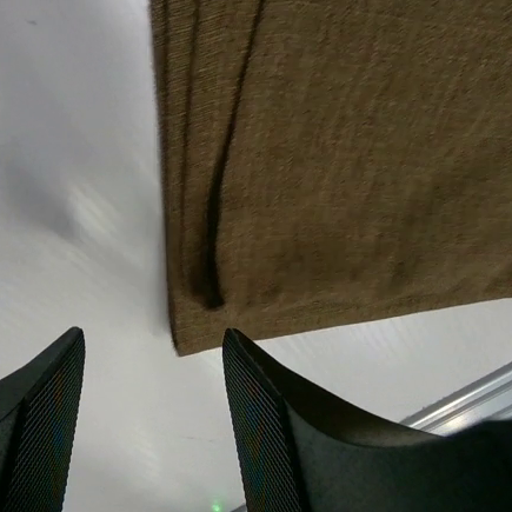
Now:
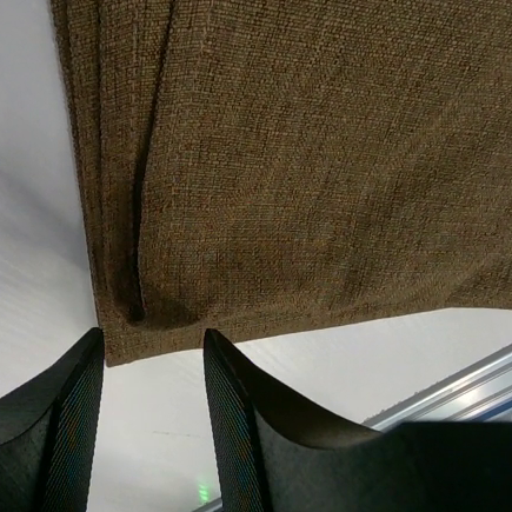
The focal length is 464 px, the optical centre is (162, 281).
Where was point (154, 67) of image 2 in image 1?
[234, 88]
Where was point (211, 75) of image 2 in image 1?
[281, 94]
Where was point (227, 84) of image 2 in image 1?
[294, 100]
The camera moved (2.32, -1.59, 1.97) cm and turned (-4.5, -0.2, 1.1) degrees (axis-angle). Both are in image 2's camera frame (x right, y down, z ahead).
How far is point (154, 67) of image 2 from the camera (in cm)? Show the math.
Same point in image 1: (234, 88)
Lens distortion: small
Corrected for the turn = (234, 88) rotated by (4.5, 0.2, -1.1) degrees = (234, 42)
Shift in x = 234 - 154 = 80 px
Pixels from centre = 234 - 162 = 72 px
Depth = (focal length * move right - pixels from centre * move ahead) / shift = (464 * 2.32 - 72 * 1.97) / 80 = (1076.48 - 141.84) / 80 = 934.64 / 80 = 11.7 cm
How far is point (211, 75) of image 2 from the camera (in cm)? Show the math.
Same point in image 1: (281, 94)
Lens distortion: small
Corrected for the turn = (281, 94) rotated by (4.5, 0.2, -1.1) degrees = (283, 48)
Shift in x = 283 - 211 = 72 px
Pixels from centre = 283 - 162 = 121 px
Depth = (focal length * move right - pixels from centre * move ahead) / shift = (464 * 2.32 - 121 * 1.97) / 72 = (1076.48 - 238.37) / 72 = 838.11 / 72 = 11.6 cm
